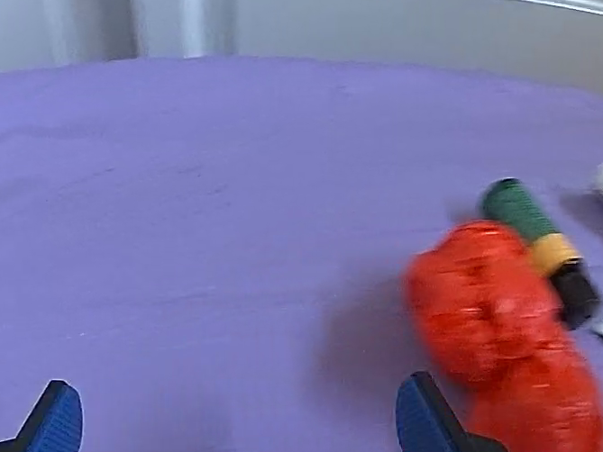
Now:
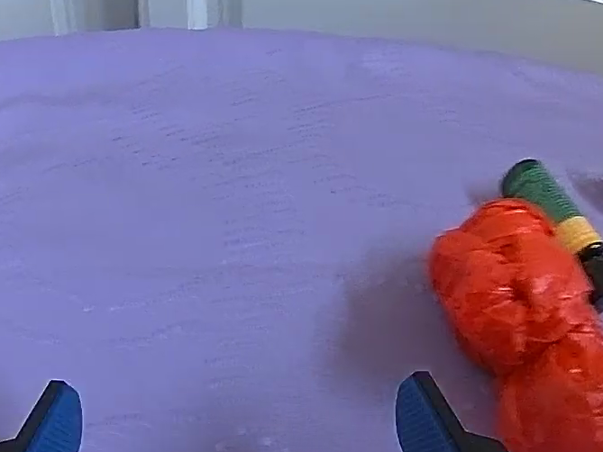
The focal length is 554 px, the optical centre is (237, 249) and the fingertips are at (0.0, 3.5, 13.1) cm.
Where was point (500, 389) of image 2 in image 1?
[474, 402]
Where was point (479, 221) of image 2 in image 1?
[451, 244]
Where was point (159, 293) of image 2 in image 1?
[147, 317]
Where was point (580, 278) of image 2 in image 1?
[547, 296]
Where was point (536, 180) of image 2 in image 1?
[515, 199]
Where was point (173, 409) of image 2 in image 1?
[160, 424]
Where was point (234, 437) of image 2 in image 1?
out of view
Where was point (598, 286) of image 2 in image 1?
[570, 302]
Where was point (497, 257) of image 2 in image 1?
[466, 279]
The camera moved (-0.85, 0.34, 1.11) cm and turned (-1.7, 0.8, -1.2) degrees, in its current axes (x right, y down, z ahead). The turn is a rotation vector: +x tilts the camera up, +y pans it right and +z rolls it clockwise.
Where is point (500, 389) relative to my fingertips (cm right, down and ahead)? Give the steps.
In image 1: (474, 402)
Lens distortion: too large to triangulate
Estimated depth ≈ 14.4 cm
Right of the camera ≈ 7.6 cm
Down from the camera ≈ 4.1 cm
From the fingertips = (right, down, depth) - fingertips = (7.6, 4.1, 14.4) - (0.0, 3.5, 13.1) = (7.6, 0.6, 1.3) cm
Between the fingers? no
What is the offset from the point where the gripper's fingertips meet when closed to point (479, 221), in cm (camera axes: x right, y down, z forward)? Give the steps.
In image 1: (451, 244)
Lens distortion: too large to triangulate
Estimated depth ≈ 16.3 cm
Right of the camera ≈ 7.6 cm
Down from the camera ≈ -0.9 cm
From the fingertips = (right, down, depth) - fingertips = (7.6, -0.9, 16.3) - (0.0, 3.5, 13.1) = (7.6, -4.4, 3.2) cm
Between the fingers? no
